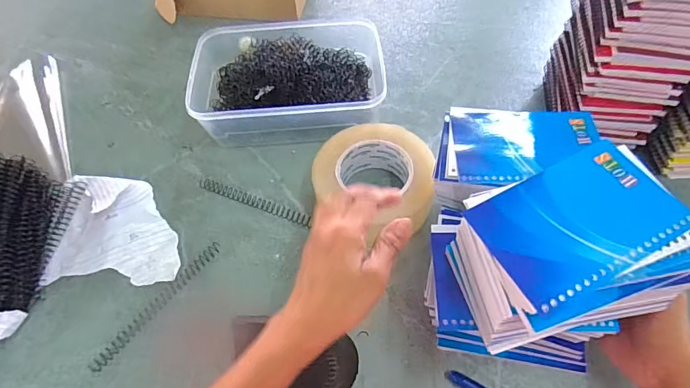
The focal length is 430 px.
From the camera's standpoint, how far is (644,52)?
15.42 inches

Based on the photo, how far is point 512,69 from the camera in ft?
1.96

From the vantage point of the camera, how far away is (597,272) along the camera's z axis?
25.4 centimetres

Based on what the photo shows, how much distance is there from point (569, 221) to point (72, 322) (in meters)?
0.46

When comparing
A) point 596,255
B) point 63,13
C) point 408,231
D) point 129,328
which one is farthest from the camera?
point 63,13

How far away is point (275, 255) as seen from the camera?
455mm

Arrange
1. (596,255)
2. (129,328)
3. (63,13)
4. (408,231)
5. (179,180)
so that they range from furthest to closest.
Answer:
(63,13) > (179,180) > (129,328) > (408,231) > (596,255)

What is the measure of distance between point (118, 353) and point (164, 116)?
0.31 m

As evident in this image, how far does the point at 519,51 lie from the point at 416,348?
0.46m

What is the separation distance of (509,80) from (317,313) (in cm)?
45.5

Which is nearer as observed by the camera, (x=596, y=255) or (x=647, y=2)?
(x=596, y=255)

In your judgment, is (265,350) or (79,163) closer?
(265,350)

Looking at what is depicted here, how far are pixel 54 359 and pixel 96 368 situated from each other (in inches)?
1.79

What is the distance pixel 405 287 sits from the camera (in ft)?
1.40

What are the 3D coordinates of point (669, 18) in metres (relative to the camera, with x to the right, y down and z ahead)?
(0.284, -0.154, 0.364)

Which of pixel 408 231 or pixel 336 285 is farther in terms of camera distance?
pixel 408 231

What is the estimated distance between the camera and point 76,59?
0.66 m

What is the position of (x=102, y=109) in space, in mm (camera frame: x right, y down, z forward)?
(-333, -117, 595)

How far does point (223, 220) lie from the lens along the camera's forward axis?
1.592 feet

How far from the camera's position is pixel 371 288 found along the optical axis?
29.7 centimetres

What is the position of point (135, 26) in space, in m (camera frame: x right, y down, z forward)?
(-0.351, -0.281, 0.720)

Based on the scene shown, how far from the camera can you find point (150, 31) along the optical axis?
70.5cm

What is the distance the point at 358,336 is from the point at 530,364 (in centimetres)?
15.7
